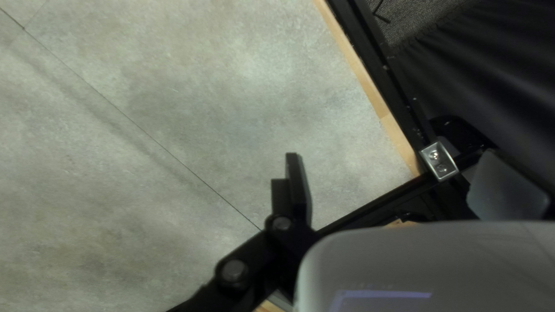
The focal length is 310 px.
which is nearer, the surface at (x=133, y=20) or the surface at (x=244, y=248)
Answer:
The surface at (x=244, y=248) is in front.
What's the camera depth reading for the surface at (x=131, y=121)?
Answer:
About 253 millimetres.
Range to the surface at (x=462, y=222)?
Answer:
It's roughly 84 millimetres from the lens.
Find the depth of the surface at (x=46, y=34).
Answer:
213 millimetres from the camera.
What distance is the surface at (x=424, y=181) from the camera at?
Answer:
Estimated at 291 millimetres.
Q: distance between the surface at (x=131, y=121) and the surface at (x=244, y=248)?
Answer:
Around 193 millimetres.
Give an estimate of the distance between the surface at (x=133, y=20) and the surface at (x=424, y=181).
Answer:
Approximately 274 millimetres.
